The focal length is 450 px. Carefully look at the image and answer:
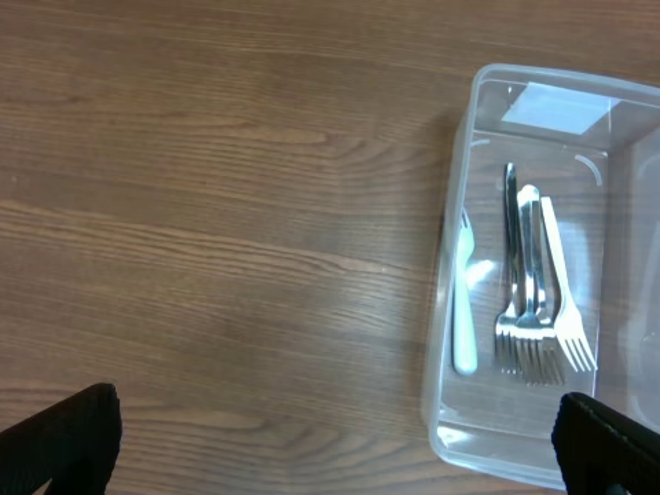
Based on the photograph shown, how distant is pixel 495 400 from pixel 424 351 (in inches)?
3.12

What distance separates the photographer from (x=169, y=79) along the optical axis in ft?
1.551

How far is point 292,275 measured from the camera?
433mm

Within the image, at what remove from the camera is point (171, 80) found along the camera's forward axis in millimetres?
473

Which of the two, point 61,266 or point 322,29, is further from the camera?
point 322,29

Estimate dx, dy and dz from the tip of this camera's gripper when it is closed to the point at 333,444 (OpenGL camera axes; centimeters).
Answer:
(0.2, -14.5, -30.9)

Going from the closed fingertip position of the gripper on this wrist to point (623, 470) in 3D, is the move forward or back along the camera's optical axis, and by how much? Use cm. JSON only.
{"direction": "back", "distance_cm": 2.3}

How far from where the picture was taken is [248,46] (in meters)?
0.479

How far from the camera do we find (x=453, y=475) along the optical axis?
1.308 feet

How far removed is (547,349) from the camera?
40.9 cm

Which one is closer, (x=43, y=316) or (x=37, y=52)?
(x=43, y=316)

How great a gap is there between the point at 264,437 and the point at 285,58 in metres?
0.381

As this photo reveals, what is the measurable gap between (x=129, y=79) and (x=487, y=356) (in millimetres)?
458

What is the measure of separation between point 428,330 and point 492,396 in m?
0.084

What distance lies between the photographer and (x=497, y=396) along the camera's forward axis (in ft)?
1.344

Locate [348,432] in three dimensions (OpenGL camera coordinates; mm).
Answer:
(17, -169, -406)

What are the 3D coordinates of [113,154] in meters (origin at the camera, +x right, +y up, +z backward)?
(-0.219, 0.094, -0.458)

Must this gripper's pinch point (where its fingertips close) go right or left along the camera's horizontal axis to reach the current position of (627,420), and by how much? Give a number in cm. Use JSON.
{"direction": "right", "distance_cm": 5.1}

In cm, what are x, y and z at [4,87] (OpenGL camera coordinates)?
(-34.0, 16.8, -47.3)

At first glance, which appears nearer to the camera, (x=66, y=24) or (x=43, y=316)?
(x=43, y=316)

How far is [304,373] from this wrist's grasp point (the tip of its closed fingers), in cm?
33.3

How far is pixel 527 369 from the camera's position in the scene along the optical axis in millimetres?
410

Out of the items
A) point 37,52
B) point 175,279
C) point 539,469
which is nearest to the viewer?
point 539,469

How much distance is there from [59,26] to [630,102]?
0.571 m

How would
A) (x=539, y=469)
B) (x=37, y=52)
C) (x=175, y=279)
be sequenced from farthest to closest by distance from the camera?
(x=37, y=52)
(x=175, y=279)
(x=539, y=469)

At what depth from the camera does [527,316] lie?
16.35 inches

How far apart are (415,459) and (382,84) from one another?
0.371 m
